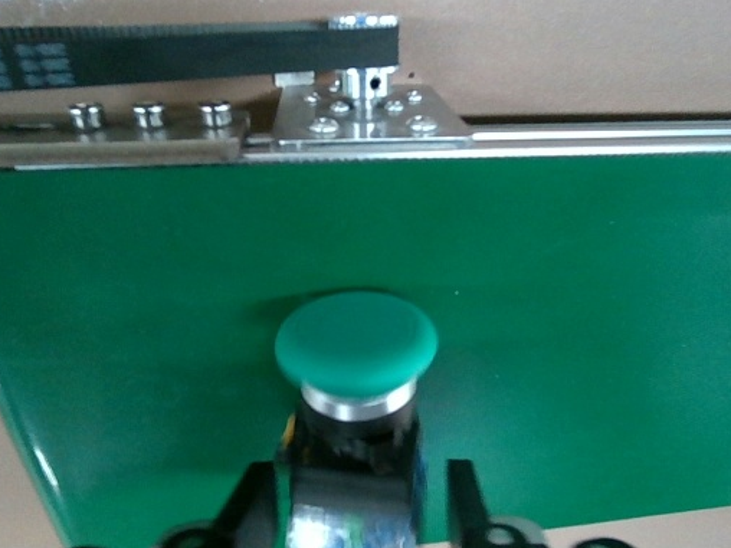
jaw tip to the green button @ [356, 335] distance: 5.3 cm.
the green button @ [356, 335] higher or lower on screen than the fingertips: Higher.
